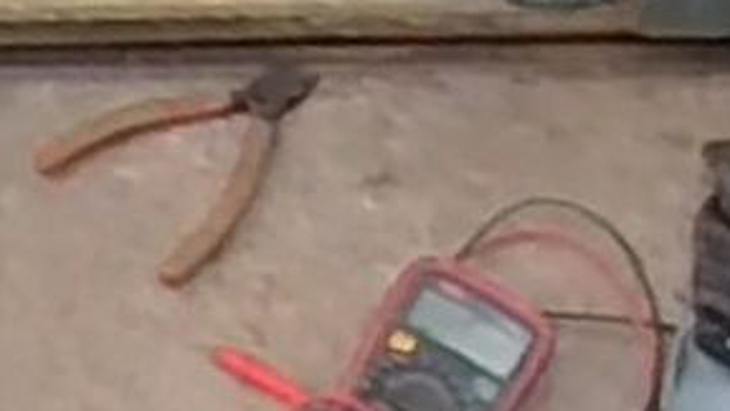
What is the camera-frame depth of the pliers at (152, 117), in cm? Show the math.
Edges: (35, 167), (315, 74)
True span across the view ≈ 15.3 cm
Apparent span = √((315 - 35)² + (167 - 74)²) = 295 px
Focal length ≈ 2010 px
Distance = focal length × true span / apparent span = 2010 × 15.3 / 295 = 104.2 cm
